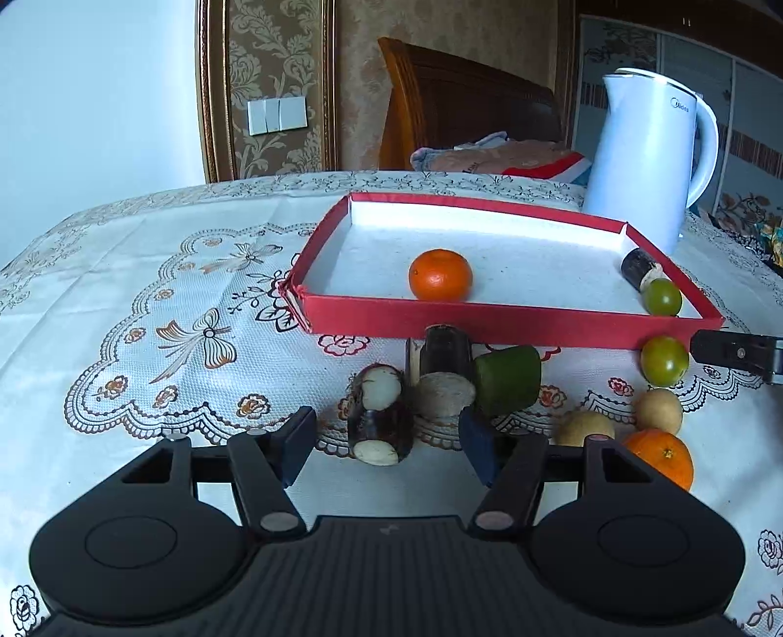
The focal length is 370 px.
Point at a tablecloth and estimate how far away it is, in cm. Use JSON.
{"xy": [147, 314], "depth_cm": 23.6}
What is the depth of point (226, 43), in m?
0.593
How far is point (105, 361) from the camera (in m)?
0.192
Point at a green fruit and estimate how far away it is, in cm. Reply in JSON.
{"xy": [662, 297], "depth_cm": 23.2}
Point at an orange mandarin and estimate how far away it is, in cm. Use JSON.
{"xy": [441, 275], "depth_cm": 23.0}
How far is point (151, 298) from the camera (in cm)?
25.3
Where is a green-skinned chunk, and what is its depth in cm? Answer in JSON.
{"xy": [509, 382], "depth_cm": 16.0}
